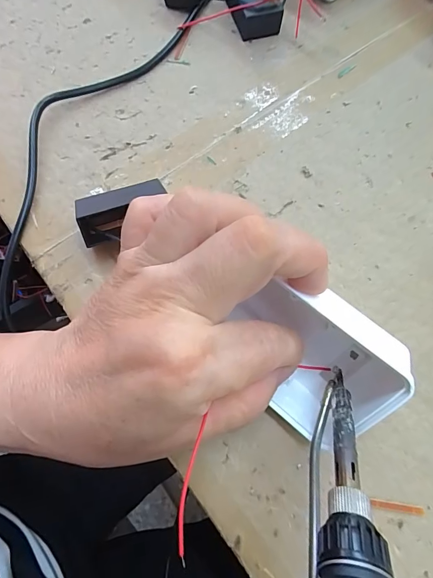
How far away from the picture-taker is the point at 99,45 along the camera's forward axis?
10.03 inches

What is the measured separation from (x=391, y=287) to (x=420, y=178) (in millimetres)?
78

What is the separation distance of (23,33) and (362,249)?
0.926 ft

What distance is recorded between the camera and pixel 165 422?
11.6 centimetres

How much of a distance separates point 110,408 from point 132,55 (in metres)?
0.248

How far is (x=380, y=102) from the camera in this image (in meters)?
0.249

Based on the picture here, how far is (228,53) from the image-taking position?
26.1 centimetres

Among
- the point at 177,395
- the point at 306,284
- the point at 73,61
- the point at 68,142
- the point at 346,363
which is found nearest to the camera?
the point at 177,395

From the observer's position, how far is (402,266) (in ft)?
0.682

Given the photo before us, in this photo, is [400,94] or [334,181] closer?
[334,181]

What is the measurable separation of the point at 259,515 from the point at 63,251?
0.167m

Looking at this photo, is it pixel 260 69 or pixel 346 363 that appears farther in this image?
pixel 260 69

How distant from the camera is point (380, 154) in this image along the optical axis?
0.769ft

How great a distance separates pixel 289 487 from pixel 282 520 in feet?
0.046

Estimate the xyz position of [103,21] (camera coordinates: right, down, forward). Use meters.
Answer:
(-0.085, -0.199, 0.261)

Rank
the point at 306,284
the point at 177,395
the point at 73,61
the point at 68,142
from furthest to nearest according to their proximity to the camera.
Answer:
the point at 73,61 > the point at 68,142 > the point at 306,284 > the point at 177,395

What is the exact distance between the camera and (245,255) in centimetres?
11.1

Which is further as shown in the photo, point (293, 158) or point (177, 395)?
point (293, 158)

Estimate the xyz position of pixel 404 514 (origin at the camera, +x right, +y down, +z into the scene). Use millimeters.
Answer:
(84, 102, 166)

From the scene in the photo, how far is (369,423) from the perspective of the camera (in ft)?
0.470

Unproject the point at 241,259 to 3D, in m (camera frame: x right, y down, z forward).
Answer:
(0.007, -0.009, 0.112)

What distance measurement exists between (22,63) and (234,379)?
270 mm

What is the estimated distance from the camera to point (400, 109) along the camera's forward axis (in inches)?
9.73
